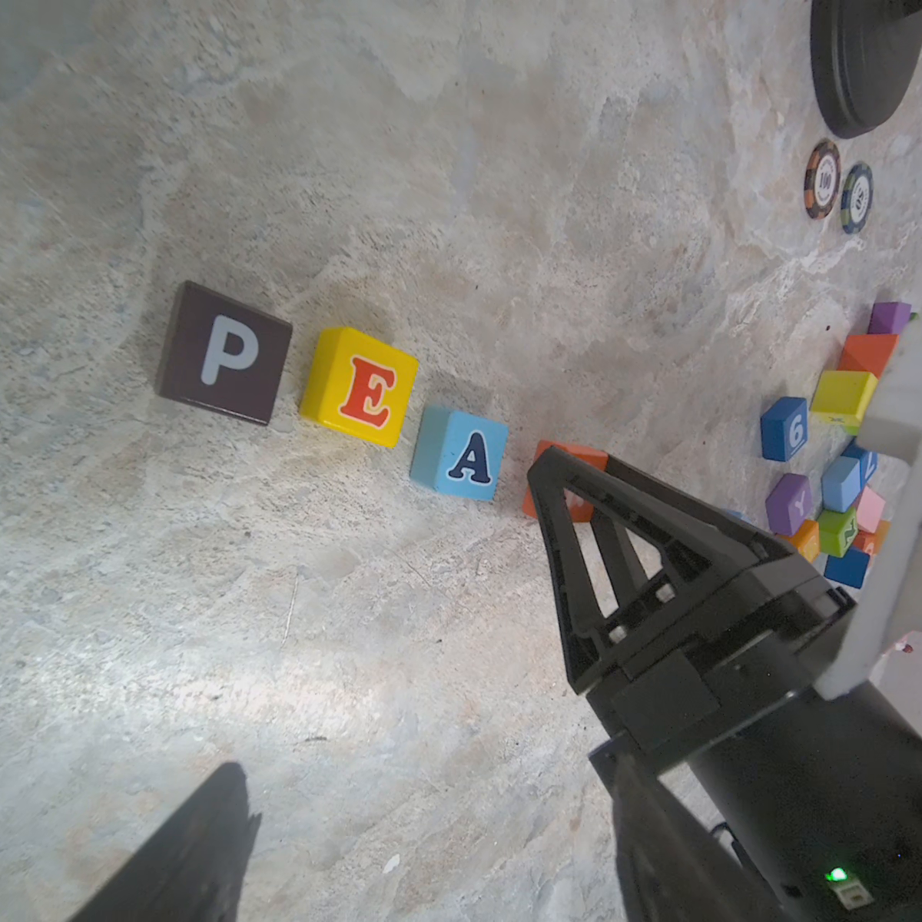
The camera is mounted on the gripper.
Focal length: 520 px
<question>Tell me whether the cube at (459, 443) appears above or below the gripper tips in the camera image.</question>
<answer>Above</answer>
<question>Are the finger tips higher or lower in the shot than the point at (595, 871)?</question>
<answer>Higher</answer>
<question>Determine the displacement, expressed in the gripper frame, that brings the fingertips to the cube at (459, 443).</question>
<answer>Right: 8 millimetres; up: 16 millimetres; forward: 109 millimetres</answer>
